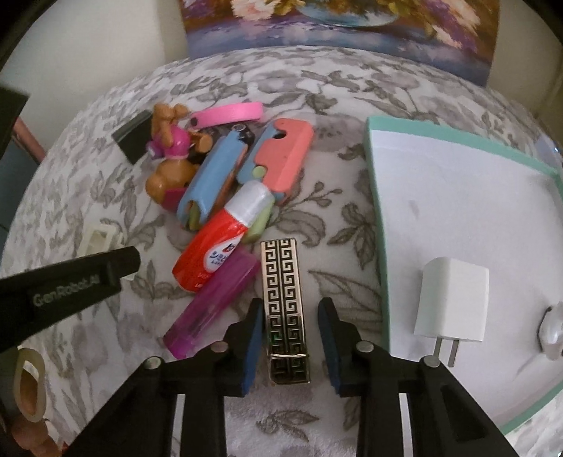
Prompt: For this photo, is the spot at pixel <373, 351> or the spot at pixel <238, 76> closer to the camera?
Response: the spot at pixel <373, 351>

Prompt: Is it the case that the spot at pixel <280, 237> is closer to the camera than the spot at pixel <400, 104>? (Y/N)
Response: Y

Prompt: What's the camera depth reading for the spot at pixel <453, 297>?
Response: 8.4 cm

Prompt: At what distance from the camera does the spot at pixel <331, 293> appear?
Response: 12.4 cm

